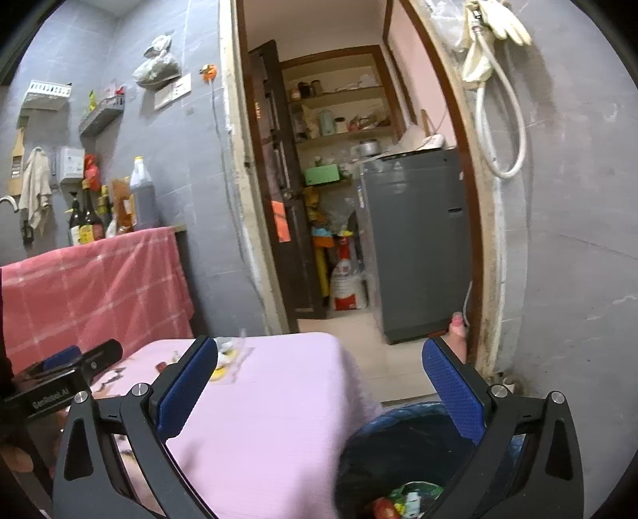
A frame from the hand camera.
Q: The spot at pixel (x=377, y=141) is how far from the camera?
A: It's about 1.713 meters away.
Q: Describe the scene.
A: A gripper with blue pads reaches into a grey-walled room with a pink-covered table and a lined trash bin. Bottles stand near a pink checked cloth on the left, and a doorway leads to an area with a grey appliance and stocked shelves.
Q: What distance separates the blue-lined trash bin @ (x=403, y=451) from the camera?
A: About 0.314 meters from the camera.
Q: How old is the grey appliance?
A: The photo doesn't show how old the grey appliance is, so I can't tell.
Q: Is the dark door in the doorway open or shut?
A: The dark door is open.
